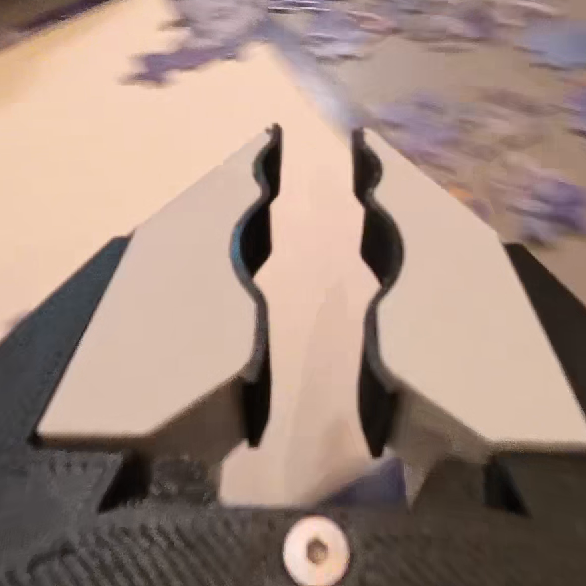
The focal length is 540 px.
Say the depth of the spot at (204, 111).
247 mm
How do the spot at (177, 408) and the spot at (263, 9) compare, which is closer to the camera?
the spot at (177, 408)
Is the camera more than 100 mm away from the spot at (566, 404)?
no
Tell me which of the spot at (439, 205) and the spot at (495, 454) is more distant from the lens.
the spot at (439, 205)
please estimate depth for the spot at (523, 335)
78 mm
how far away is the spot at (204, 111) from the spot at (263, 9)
74 mm
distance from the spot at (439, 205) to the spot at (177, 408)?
59 mm
